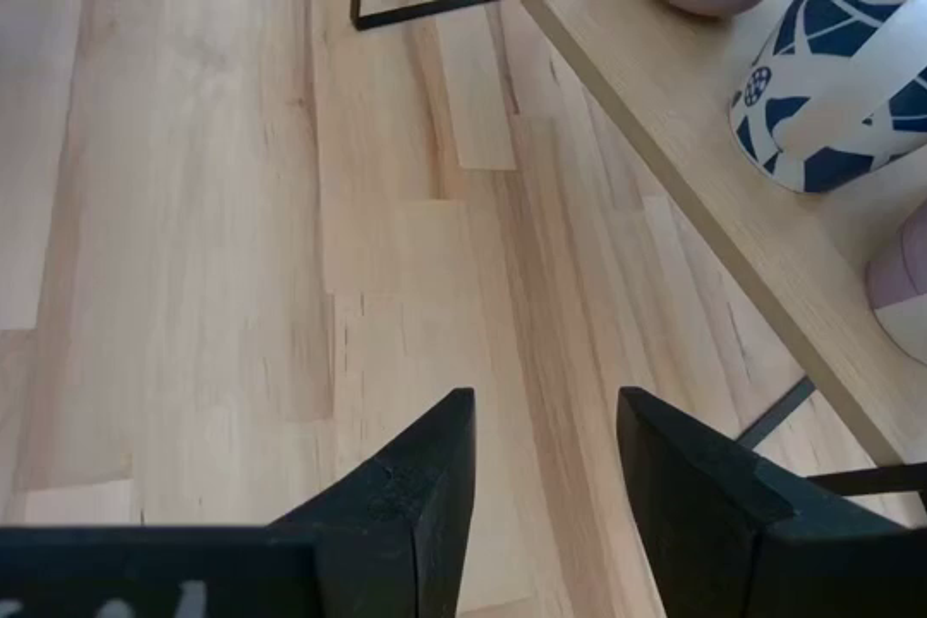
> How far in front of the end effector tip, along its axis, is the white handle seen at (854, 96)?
The white handle seen at (854, 96): 10.5 cm.
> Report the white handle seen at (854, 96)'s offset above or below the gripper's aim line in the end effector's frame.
Move 5.9 cm up.
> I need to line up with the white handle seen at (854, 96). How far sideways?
Just about 10.8 cm right.
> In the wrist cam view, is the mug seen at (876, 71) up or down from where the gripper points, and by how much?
The mug seen at (876, 71) is 6.6 cm up.
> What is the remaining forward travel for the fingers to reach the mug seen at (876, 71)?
Close to 8.7 cm.
